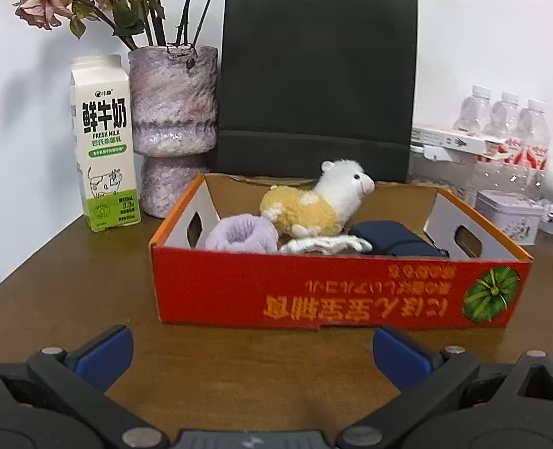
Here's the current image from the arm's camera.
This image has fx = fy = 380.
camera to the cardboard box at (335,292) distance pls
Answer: 28.4 cm.
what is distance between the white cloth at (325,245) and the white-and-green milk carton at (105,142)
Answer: 32.3 cm.
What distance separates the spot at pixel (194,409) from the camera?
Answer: 21.5 cm.
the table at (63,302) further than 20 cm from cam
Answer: Yes.
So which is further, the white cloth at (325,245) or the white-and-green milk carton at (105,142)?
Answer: The white-and-green milk carton.
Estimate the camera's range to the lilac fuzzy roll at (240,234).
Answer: 36.0 cm.
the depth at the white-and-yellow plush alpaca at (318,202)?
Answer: 41.9 cm.
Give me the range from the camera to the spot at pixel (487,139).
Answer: 44.1 cm.
